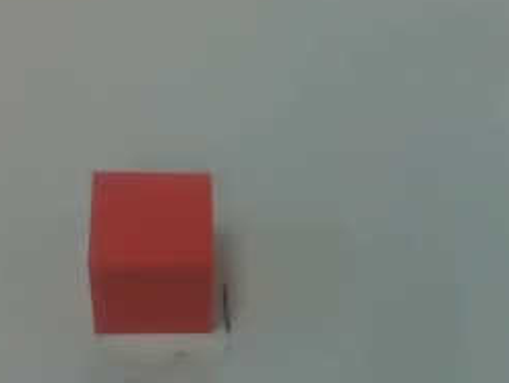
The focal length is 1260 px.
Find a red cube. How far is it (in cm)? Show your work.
Position in the image: (154, 218)
Endpoints: (152, 172), (152, 332)
Size in the image = 332 - 172 = 160 px
Actual size ≈ 5.4 cm
Depth = focal length · actual size / size in the image = 1260 · 5.4 / 160 = 42.5 cm
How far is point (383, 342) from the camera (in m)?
0.445
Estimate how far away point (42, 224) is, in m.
0.463
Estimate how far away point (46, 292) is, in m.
0.444
